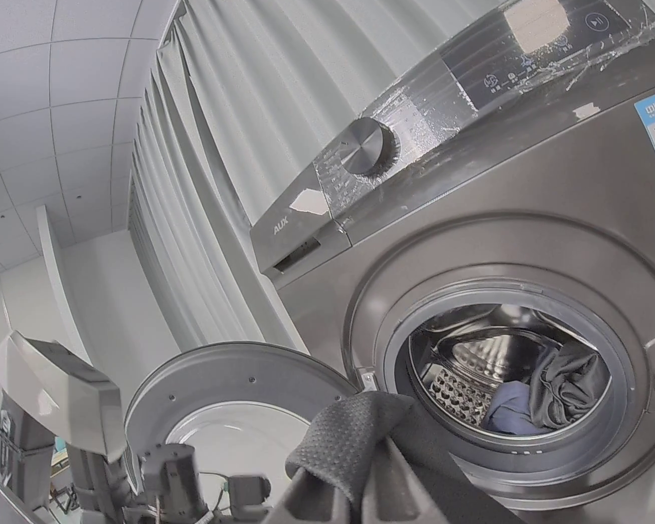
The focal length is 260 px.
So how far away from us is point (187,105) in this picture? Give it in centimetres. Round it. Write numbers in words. one hundred forty-seven centimetres
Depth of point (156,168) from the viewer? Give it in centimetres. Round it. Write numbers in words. one hundred ninety-nine centimetres
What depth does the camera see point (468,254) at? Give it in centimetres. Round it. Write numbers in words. twenty-four centimetres
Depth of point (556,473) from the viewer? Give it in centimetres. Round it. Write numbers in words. twenty centimetres
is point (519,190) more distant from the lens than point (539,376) no
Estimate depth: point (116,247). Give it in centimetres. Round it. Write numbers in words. three hundred sixty-seven centimetres
